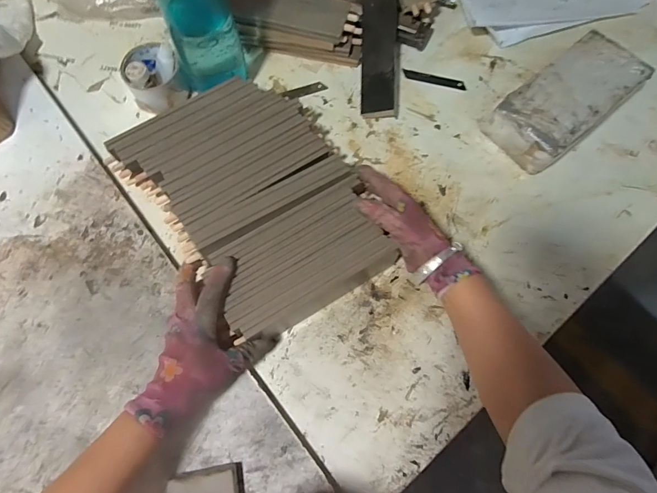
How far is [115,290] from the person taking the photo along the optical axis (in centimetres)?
44.1

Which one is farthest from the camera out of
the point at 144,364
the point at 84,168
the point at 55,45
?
the point at 55,45

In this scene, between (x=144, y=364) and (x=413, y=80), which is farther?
(x=413, y=80)

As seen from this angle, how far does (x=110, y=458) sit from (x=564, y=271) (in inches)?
21.51

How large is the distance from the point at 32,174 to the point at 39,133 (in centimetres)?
6.6

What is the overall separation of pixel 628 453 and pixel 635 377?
49.62 inches

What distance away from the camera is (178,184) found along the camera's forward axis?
1.416 ft

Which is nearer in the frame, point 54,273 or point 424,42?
point 54,273

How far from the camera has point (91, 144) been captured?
1.628ft

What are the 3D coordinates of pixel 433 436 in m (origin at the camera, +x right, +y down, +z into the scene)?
(0.118, 0.217, 0.425)

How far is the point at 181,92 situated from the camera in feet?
1.684

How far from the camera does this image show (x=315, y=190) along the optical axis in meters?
0.431

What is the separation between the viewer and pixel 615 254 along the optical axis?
1.651 ft

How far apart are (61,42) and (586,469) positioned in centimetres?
85.2

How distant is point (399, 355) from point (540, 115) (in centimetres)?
36.1

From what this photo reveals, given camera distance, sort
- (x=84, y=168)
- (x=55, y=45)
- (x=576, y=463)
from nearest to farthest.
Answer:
(x=576, y=463) < (x=84, y=168) < (x=55, y=45)

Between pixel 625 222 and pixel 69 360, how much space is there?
74.1 cm

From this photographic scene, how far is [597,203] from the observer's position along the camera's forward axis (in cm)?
52.3

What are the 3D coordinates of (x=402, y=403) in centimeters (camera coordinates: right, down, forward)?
(8.5, 18.5, 43.4)

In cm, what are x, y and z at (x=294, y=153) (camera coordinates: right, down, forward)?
(-4.5, -11.8, 44.9)

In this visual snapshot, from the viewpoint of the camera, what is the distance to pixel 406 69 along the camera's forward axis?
0.571 meters

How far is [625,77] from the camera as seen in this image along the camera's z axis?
1.670 ft

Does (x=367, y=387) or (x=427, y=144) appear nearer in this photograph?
(x=367, y=387)
